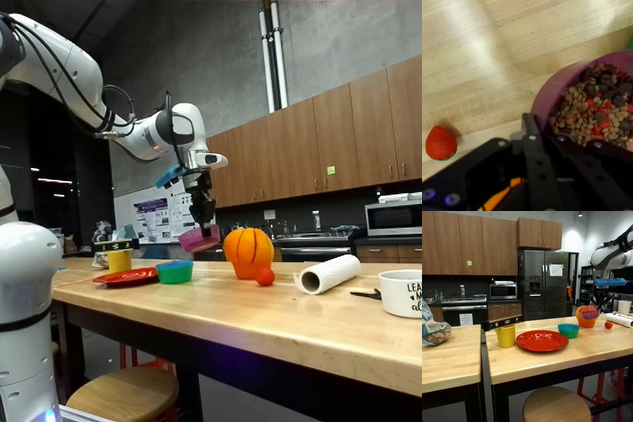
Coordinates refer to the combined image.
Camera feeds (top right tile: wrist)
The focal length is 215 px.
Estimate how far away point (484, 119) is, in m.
0.314
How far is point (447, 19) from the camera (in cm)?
26.3
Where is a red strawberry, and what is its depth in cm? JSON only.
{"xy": [441, 143], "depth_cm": 29.3}
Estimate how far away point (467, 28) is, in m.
0.266
